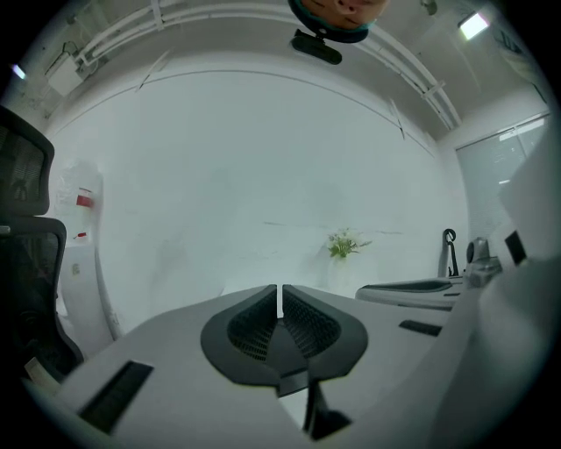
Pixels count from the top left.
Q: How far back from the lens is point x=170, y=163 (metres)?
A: The camera is 0.514 m from point x=170, y=163.
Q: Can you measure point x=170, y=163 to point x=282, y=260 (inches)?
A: Close to 28.7 in.
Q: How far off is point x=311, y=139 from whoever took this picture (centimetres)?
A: Depth: 66.5 cm.
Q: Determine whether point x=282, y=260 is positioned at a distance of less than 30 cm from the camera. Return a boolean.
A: false
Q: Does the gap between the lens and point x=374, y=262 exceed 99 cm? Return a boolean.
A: false
